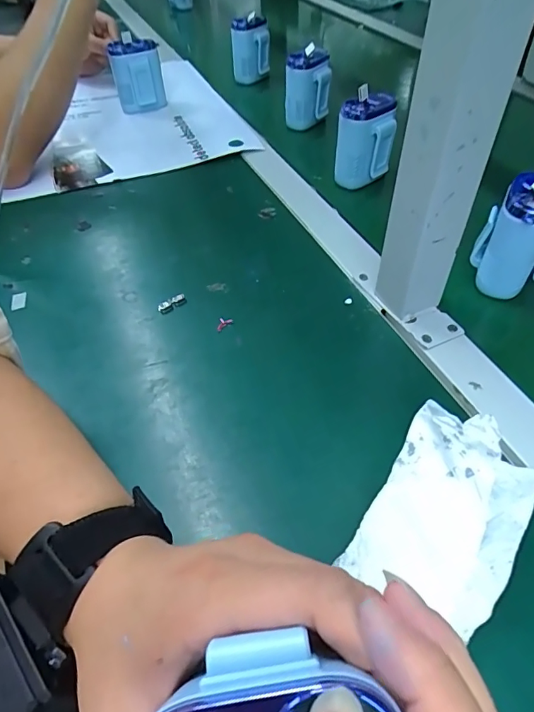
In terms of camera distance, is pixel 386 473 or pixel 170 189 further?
pixel 170 189

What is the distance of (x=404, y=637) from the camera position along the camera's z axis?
0.364ft

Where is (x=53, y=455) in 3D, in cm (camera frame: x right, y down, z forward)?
(-10.7, 5.0, 22.8)

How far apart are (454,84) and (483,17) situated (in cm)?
3.1

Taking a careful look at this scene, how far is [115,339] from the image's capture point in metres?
0.368

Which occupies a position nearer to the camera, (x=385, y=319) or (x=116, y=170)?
(x=385, y=319)

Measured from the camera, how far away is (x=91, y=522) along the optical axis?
0.197 m

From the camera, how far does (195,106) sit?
66.8 cm

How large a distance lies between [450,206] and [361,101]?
0.230 m

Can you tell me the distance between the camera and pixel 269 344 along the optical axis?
0.351m

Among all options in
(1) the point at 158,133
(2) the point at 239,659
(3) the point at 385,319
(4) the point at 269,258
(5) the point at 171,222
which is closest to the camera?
(2) the point at 239,659

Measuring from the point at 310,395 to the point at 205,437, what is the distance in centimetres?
7.9

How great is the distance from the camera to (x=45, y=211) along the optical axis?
0.511 metres

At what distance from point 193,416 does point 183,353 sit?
0.198 ft

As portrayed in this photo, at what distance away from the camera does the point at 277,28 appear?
128.3 centimetres

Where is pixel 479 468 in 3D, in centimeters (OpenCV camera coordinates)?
(12.1, 6.4, 25.9)

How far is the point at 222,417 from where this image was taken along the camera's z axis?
31.3 centimetres

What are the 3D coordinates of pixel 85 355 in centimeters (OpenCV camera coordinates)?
(-14.3, -0.1, 35.8)

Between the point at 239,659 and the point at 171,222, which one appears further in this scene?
the point at 171,222

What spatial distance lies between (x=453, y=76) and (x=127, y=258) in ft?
1.026

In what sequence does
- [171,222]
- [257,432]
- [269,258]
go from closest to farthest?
[257,432] → [269,258] → [171,222]

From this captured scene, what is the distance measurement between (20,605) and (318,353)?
0.233m

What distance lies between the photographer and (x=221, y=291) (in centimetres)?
40.0
